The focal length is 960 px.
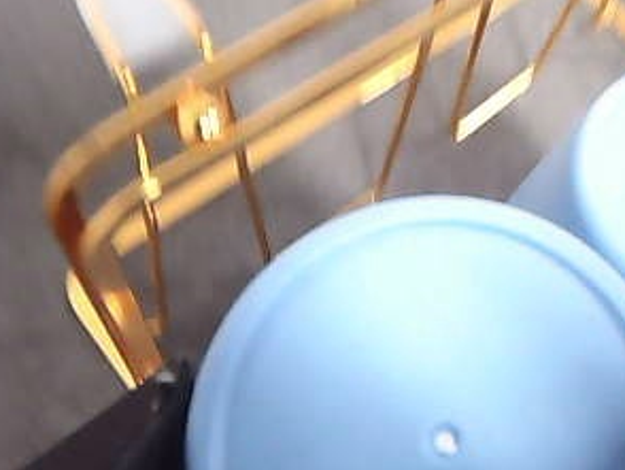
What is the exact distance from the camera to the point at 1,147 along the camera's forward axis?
0.355m

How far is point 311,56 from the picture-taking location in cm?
37.3

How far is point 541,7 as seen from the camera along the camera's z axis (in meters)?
0.385

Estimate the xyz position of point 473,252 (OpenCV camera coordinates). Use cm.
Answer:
(1.9, 0.2, 11.3)

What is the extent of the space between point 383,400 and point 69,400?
232 mm

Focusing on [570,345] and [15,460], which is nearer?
[570,345]

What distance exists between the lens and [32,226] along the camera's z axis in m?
0.344

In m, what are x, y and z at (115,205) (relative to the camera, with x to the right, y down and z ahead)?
(-0.031, -0.005, 0.159)

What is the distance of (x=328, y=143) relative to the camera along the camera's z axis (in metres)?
0.359

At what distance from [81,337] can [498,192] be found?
0.153m

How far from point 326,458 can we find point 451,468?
0.014 m

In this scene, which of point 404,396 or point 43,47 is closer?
point 404,396

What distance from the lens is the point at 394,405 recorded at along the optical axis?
0.109 m

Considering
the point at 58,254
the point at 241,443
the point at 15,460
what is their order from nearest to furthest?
the point at 241,443, the point at 15,460, the point at 58,254

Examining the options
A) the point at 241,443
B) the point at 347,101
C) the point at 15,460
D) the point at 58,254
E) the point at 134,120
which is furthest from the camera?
the point at 347,101

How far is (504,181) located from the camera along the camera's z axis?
0.356m

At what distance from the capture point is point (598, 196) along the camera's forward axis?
0.188m

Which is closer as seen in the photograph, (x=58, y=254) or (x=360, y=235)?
(x=360, y=235)

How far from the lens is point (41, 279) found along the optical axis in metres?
0.338

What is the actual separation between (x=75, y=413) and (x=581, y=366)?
23.9 centimetres

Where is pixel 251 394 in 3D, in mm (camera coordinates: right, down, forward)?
(-6, 17, 109)

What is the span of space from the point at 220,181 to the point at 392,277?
244 mm

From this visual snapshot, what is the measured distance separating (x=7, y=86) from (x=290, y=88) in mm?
101
